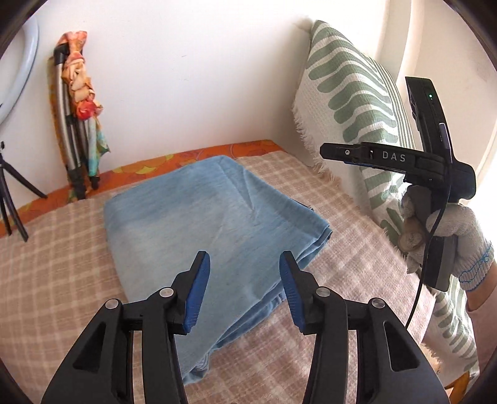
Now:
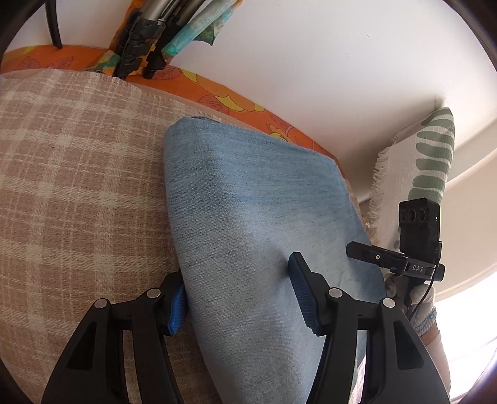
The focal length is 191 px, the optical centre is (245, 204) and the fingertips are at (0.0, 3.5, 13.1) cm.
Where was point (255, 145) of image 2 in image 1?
[144, 189]
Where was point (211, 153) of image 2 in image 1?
[115, 210]
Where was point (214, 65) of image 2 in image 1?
[125, 156]
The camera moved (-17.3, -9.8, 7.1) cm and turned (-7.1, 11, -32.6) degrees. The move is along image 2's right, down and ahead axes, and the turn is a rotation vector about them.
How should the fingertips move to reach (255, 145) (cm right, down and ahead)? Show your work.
Match in image 1: (144, 189)
Lens distortion: too large to triangulate
Estimated depth ≈ 14.5 cm
Right of the camera = (x - centre x) · depth / focal length = (255 - 245) · 14.5 / 191 = 0.8 cm
Down from the camera = (y - centre y) · depth / focal length = (145 - 204) · 14.5 / 191 = -4.5 cm
Offset = (right, down, depth) - fingertips = (0.8, -4.5, 14.5) - (0.0, 3.5, 13.1) = (0.8, -8.0, 1.4) cm
Between the fingers? no
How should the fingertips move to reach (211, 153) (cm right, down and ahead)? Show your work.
Match in image 1: (115, 210)
Lens distortion: too large to triangulate
Estimated depth ≈ 11.2 cm
Right of the camera = (x - centre x) · depth / focal length = (211 - 245) · 11.2 / 191 = -2.0 cm
Down from the camera = (y - centre y) · depth / focal length = (153 - 204) · 11.2 / 191 = -3.0 cm
Offset = (right, down, depth) - fingertips = (-2.0, -3.0, 11.2) - (0.0, 3.5, 13.1) = (-2.0, -6.5, -1.9) cm
Between the fingers? no
